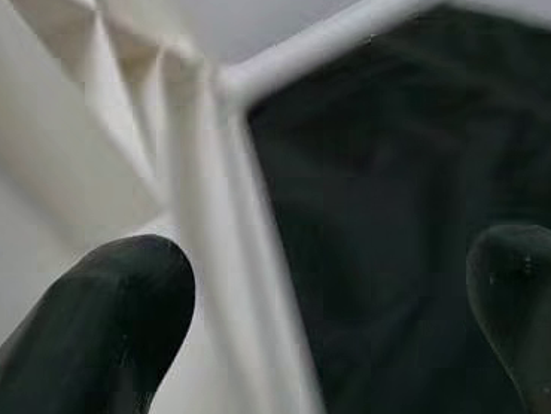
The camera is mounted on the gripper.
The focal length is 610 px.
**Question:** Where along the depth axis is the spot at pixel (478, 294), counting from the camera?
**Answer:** 0.100 m

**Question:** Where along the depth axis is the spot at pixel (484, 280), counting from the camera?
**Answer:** 0.097 m

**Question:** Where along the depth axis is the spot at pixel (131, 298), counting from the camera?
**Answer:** 0.075 m

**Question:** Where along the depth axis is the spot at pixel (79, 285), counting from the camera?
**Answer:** 0.073 m

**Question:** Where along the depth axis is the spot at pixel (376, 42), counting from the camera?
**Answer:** 0.524 m

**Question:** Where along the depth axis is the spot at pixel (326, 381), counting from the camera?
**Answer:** 0.263 m

